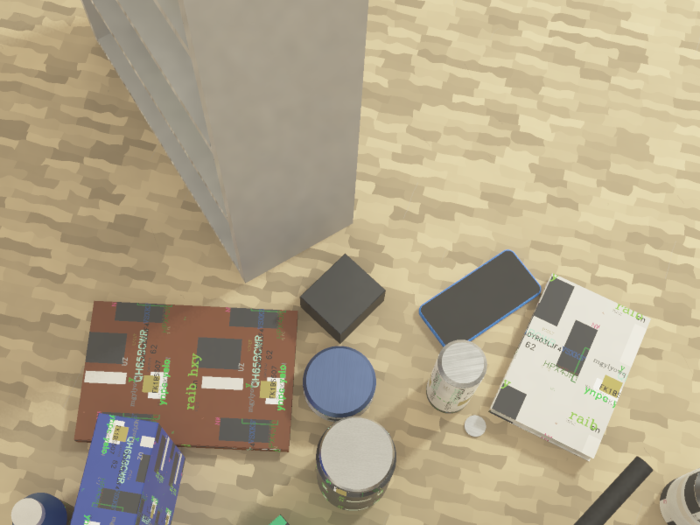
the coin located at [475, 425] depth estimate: 115.1 cm
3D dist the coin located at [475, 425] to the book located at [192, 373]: 33.7 cm
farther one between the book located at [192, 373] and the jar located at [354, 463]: the book
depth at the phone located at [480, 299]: 120.1 cm
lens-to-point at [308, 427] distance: 114.8 cm
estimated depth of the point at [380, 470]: 99.3 cm
